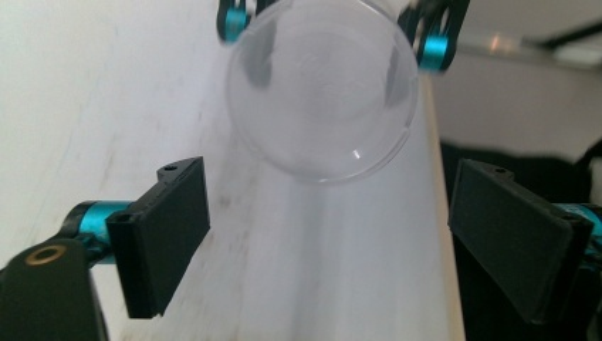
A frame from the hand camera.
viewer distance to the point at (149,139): 10.2 inches
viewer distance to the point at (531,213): 2.8 inches
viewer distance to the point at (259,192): 9.5 inches
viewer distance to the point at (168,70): 11.4 inches
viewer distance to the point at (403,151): 10.3 inches
